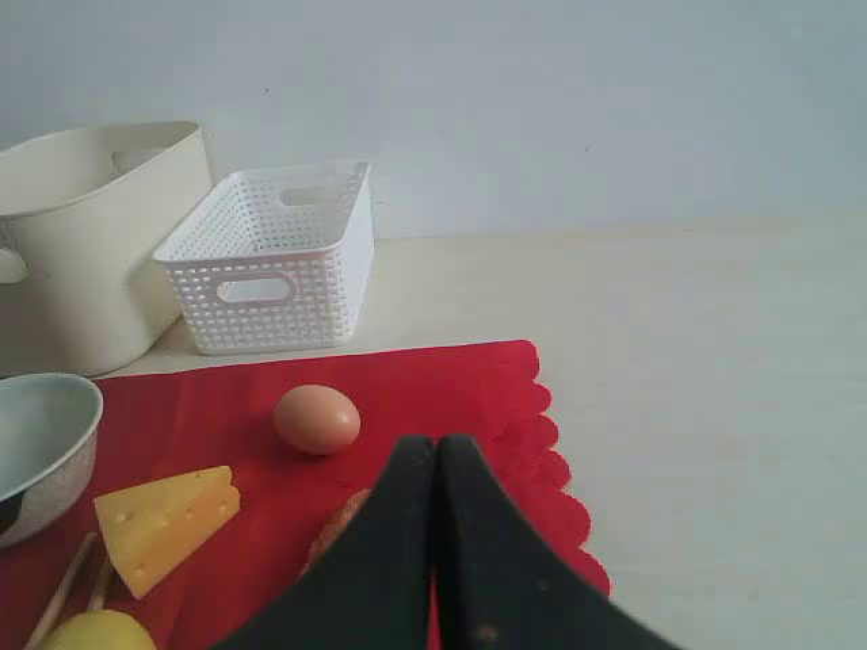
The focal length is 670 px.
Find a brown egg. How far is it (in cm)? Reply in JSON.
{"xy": [317, 419], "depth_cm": 39.8}
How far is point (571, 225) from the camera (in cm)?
68.8
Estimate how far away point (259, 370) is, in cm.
47.3
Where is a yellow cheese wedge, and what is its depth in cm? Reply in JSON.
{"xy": [155, 522], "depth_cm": 34.2}
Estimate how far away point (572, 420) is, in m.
0.426
